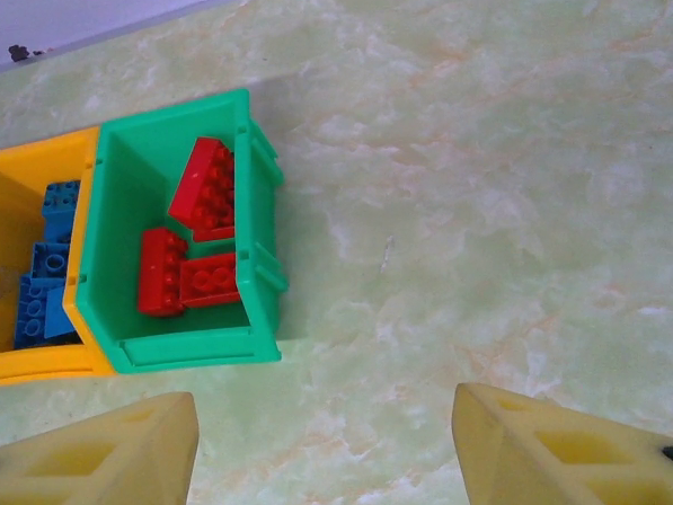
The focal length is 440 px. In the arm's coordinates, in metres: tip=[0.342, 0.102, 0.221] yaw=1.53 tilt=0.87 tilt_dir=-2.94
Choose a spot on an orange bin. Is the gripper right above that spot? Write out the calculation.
Orange bin: pixel (0, 224)
Spot straight below the gripper: (414, 417)
Gap right in the picture ≈ -0.312 m
Gap up in the picture ≈ 0.151 m
Picture right, in the arm's axes = (cos(yaw), sin(yaw)) = (cos(1.53), sin(1.53)) = (0.041, 0.999)
Picture up, in the arm's axes = (-sin(yaw), cos(yaw)) = (-0.999, 0.041)
Move = gap right × picture right + gap up × picture up = -0.312 × (0.041, 0.999) + 0.151 × (-0.999, 0.041) = (-0.164, -0.305) m
Goal = tip + move = (0.342, 0.102) + (-0.164, -0.305) = (0.178, -0.203) m
Length of the move = √((-0.164)² + (-0.305)²) = 0.346 m
Lined up (within 0.02 m)? 0.346 ≥ 0.02, so no
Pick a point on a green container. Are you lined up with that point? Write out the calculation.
Green container: pixel (145, 148)
Spot straight below the gripper: (414, 417)
Gap right in the picture ≈ -0.182 m
Gap up in the picture ≈ 0.200 m
Picture right, in the arm's axes = (cos(yaw), sin(yaw)) = (cos(1.53), sin(1.53)) = (0.041, 0.999)
Picture up, in the arm's axes = (-sin(yaw), cos(yaw)) = (-0.999, 0.041)
Move = gap right × picture right + gap up × picture up = -0.182 × (0.041, 0.999) + 0.200 × (-0.999, 0.041) = (-0.207, -0.174) m
Goal = tip + move = (0.342, 0.102) + (-0.207, -0.174) = (0.135, -0.072) m
Length of the move = √((-0.207)² + (-0.174)²) = 0.270 m
Lined up (within 0.02 m)? 0.270 ≥ 0.02, so no
